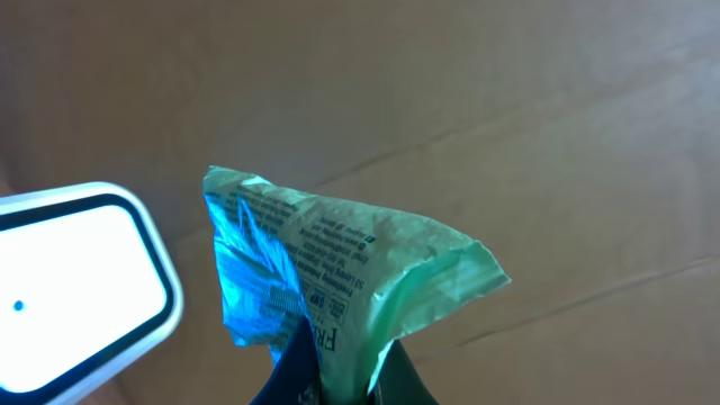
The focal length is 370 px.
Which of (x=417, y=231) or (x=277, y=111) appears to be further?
(x=277, y=111)

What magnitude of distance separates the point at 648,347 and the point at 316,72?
1.015 feet

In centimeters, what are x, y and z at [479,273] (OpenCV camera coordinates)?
(2.7, 1.6, 7.9)

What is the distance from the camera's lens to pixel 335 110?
245 mm

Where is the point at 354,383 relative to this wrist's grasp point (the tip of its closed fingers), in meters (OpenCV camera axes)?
(0.000, 0.000, -0.025)

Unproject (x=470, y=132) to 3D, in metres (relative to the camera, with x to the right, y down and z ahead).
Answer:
(0.077, -0.047, 0.246)

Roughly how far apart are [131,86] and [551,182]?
0.964ft

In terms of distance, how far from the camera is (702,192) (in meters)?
0.251

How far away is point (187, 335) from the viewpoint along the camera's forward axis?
0.265 meters

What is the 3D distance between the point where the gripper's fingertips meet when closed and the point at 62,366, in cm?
13.1

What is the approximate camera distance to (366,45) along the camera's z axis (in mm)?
239

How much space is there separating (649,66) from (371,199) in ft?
0.672

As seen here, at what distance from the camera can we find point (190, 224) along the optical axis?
0.835ft

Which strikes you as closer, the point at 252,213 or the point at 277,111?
the point at 252,213

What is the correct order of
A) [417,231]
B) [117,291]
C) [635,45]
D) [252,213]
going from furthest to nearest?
[635,45] → [117,291] → [252,213] → [417,231]

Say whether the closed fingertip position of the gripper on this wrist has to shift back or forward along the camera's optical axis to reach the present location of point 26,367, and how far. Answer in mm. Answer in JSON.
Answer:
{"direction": "forward", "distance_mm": 40}

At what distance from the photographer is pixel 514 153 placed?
0.248 metres

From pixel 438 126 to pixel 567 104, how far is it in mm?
88

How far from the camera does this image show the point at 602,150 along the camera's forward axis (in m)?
0.247

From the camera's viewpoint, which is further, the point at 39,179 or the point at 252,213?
the point at 39,179

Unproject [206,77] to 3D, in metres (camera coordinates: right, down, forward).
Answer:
(-0.101, -0.083, 0.243)

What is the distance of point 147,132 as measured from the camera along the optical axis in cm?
24.7

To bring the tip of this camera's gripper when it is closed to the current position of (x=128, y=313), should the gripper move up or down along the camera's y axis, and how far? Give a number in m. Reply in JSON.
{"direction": "down", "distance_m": 0.019}

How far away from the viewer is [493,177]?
9.82 inches

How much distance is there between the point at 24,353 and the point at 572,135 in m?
0.309

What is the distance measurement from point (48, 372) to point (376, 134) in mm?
203

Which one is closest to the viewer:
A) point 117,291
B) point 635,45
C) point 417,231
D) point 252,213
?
point 417,231
